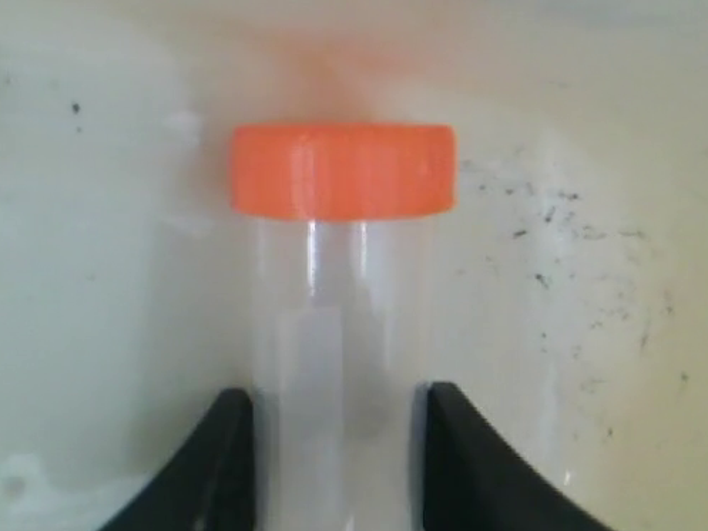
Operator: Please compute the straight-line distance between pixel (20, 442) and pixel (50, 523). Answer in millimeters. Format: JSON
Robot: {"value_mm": 15}
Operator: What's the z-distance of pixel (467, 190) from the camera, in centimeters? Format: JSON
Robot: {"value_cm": 12.7}
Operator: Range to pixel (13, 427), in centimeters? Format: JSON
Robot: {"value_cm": 10.9}
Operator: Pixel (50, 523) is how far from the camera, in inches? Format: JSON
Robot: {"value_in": 4.5}
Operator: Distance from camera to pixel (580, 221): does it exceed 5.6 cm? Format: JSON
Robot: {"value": true}
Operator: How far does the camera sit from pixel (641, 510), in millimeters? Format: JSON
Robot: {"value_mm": 150}
